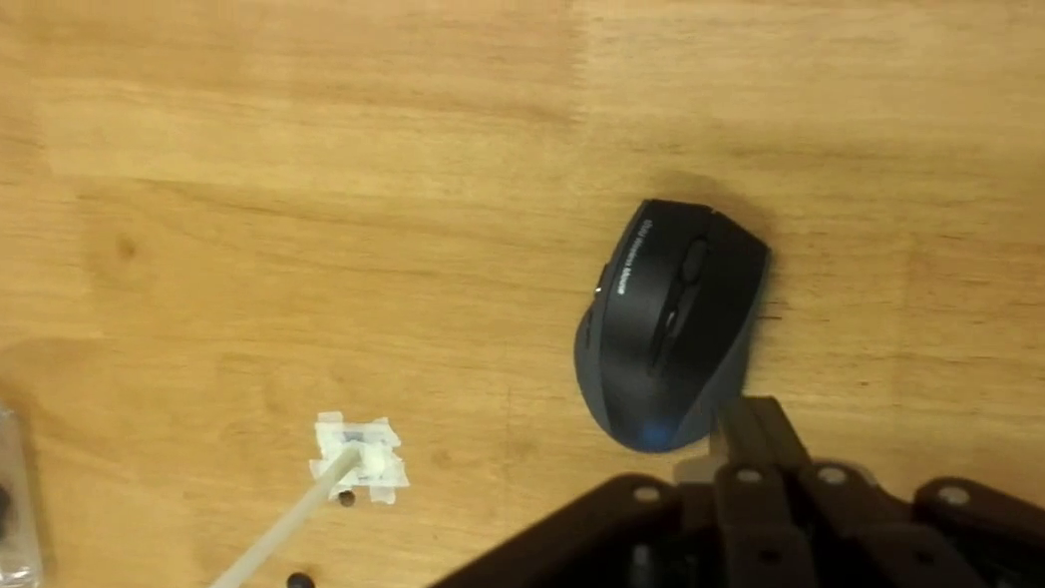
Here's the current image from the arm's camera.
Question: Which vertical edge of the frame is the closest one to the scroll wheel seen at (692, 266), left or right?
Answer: Right.

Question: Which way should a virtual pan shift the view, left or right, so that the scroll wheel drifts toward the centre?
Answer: Right.

